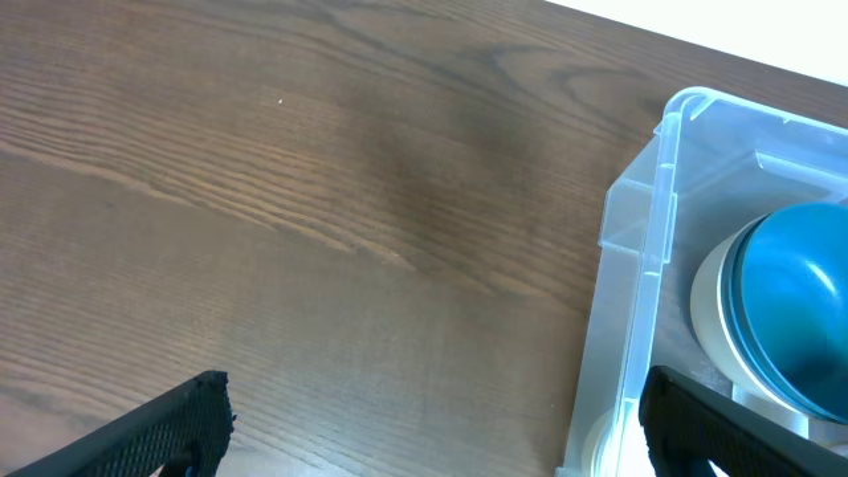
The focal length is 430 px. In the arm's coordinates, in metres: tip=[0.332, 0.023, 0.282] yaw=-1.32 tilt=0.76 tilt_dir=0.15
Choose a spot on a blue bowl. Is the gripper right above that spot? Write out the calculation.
Blue bowl: pixel (787, 257)
Where the gripper would land: (392, 376)
Error right in the image ~ 0.344 m
Error up in the image ~ 0.103 m
Image right, in the arm's axes = (cos(yaw), sin(yaw)) = (cos(-1.32), sin(-1.32)) = (0.248, -0.969)
Image up, in the arm's axes = (-sin(yaw), cos(yaw)) = (0.969, 0.248)
Move = error right * image right + error up * image up = 0.344 * (0.248, -0.969) + 0.103 * (0.969, 0.248) = (0.185, -0.308) m
Goal = tip + move = (0.332, 0.023) + (0.185, -0.308) = (0.517, -0.285) m
Length of the move = sqrt(0.185**2 + (-0.308)**2) = 0.359 m
Lined up (within 0.02 m)? 0.359 >= 0.02, so no
